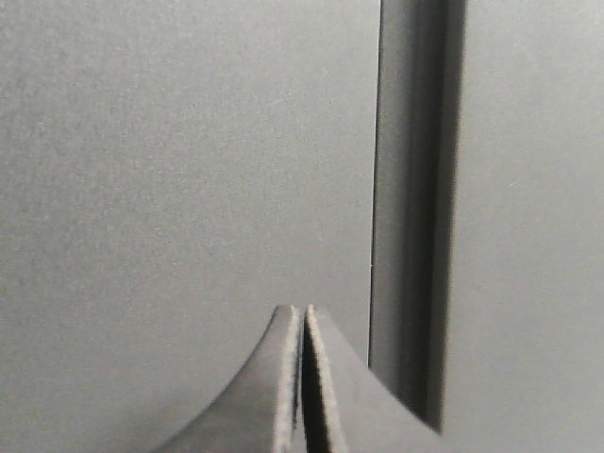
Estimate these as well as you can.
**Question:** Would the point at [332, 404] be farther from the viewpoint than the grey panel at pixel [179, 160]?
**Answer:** nope

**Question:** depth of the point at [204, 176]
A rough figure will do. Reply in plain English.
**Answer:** Close to 21 cm.

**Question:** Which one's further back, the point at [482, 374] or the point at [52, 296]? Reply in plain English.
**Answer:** That would be the point at [482, 374].

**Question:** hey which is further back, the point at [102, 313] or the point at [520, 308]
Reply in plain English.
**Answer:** I think the point at [520, 308].

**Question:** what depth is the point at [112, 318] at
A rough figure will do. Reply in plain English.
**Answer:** 19 cm from the camera.

